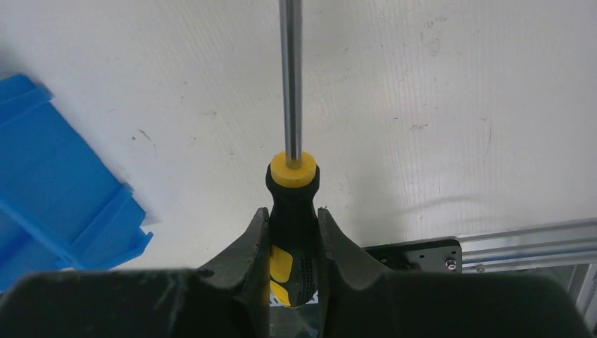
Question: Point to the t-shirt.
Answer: no t-shirt in this image

Question: At which pixel can you see the yellow-and-black screwdriver, and how far away, in m?
Answer: [292, 211], 0.120 m

